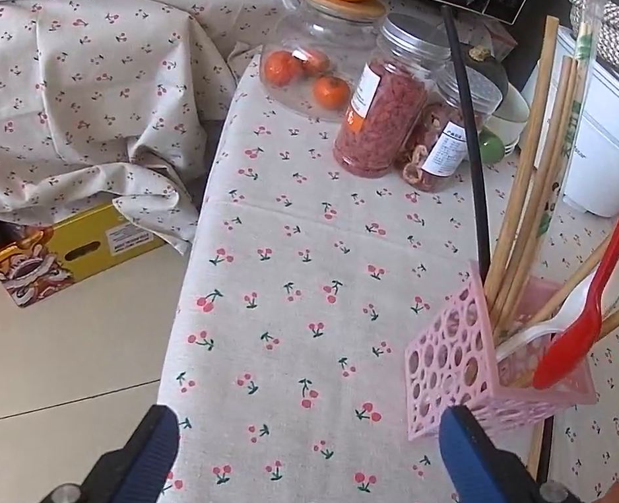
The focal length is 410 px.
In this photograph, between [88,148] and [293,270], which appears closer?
[293,270]

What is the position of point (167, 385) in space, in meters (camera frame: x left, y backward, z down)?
(0.087, -0.228, 0.080)

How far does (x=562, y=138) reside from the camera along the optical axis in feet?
0.526

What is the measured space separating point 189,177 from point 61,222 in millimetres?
192

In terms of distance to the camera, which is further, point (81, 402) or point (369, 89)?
point (81, 402)

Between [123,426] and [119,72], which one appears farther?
[123,426]

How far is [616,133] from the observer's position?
13.97 inches

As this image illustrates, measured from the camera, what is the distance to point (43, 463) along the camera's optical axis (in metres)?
0.404

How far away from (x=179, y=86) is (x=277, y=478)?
421mm

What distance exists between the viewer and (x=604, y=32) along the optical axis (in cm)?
33.5

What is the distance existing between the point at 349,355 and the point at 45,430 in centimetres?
45.7

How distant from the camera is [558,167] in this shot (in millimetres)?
165

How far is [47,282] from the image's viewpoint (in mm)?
519

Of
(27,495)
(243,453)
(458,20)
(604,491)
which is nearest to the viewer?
(243,453)

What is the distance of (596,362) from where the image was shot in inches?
12.32

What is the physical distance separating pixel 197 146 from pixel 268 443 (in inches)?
16.64

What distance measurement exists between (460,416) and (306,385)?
152mm

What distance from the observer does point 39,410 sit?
0.445 metres

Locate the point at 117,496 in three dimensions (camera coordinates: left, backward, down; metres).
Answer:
(0.040, -0.066, 0.049)

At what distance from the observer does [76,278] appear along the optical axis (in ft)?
1.839

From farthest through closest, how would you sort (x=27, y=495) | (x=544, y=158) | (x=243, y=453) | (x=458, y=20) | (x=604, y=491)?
1. (x=458, y=20)
2. (x=27, y=495)
3. (x=604, y=491)
4. (x=243, y=453)
5. (x=544, y=158)

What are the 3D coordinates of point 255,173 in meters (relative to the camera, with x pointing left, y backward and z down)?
(0.046, -0.339, -0.066)

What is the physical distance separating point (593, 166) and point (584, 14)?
0.641ft
